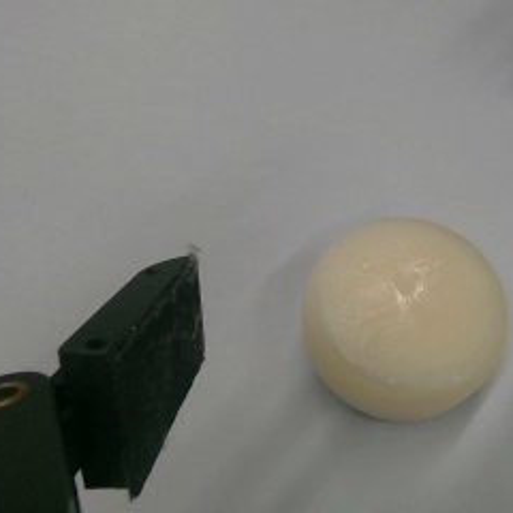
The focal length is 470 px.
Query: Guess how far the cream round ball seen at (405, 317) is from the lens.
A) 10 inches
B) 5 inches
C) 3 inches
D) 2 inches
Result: B)
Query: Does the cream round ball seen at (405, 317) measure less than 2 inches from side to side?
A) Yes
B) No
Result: B)
